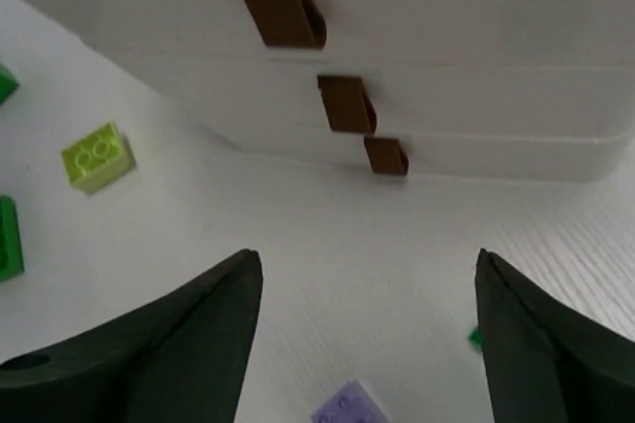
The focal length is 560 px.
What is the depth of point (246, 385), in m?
0.361
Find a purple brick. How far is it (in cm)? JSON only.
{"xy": [351, 422], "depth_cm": 32.0}
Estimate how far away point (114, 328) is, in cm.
9.1
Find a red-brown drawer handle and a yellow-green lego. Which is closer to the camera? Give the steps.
Red-brown drawer handle: pixel (284, 13), depth ≈ 18.2 cm
Yellow-green lego: pixel (98, 159), depth ≈ 41.1 cm
Compare the depths: 18.2 < 41.1
Closer to the camera: red-brown drawer handle
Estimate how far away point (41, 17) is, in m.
0.480
